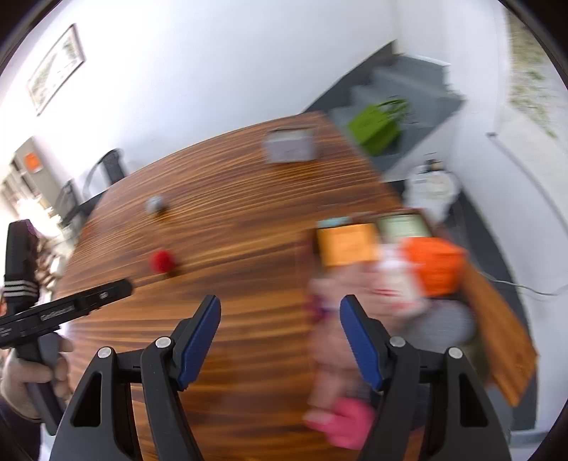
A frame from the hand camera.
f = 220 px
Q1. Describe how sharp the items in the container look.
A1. Blurry and out of focus.

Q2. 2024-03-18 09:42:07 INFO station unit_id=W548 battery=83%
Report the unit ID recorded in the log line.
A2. W548

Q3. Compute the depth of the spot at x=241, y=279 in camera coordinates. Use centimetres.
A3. approximately 31.0 cm

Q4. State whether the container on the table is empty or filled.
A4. It is filled with assorted items.

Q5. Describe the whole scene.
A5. A wooden table holds a container of mixed colourful items on the right, with a small red object, a small grey object and a grey box-like item elsewhere on it. Dark gripper fingers with blue tips reach in from the bottom, and another gripper held by a hand is at the left. Behind the table are white walls, a grey staircase and a bright green item near the steps.

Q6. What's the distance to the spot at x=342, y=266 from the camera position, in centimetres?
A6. approximately 22.4 cm

